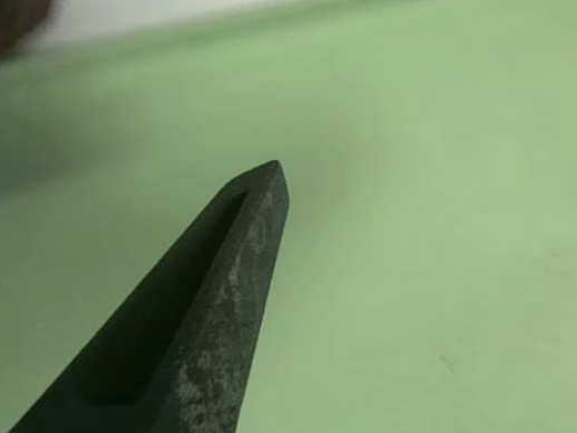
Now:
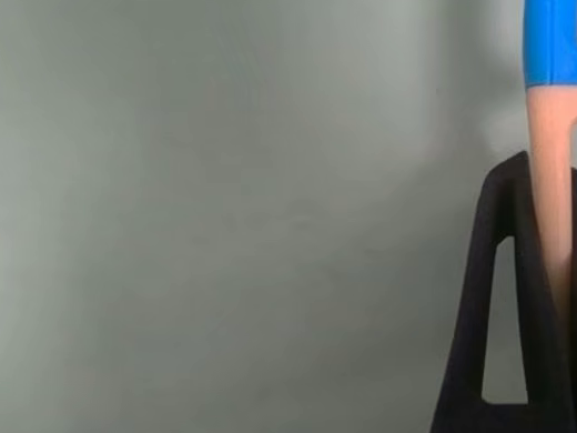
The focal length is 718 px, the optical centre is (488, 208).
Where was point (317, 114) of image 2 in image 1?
[553, 199]
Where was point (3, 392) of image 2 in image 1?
[396, 340]
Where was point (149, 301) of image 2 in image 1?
[472, 291]
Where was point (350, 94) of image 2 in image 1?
[568, 190]
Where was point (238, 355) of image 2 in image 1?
[517, 318]
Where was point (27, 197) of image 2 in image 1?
[409, 238]
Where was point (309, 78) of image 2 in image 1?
[549, 182]
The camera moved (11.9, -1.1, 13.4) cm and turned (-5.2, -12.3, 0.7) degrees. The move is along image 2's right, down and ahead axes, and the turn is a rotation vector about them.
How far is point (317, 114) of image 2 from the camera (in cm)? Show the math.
Same point in image 1: (553, 199)
Lens distortion: small
Without the rotation = (553, 199) rotated by (5.2, 12.3, -0.7) degrees = (714, 130)
Parallax in x = 714 - 317 = 397 px
Pixels from centre = 714 - 488 = 226 px
Depth = (focal length × move right - pixels from centre × move ahead) / parallax = (718 × 11.9 - 226 × 13.4) / 397 = (8544.2 - 3028.4) / 397 = 5515.8 / 397 = 13.9 cm
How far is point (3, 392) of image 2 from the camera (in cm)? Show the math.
Same point in image 1: (396, 340)
Lens distortion: too large to triangulate
Depth by eye ≈ 13.9 cm
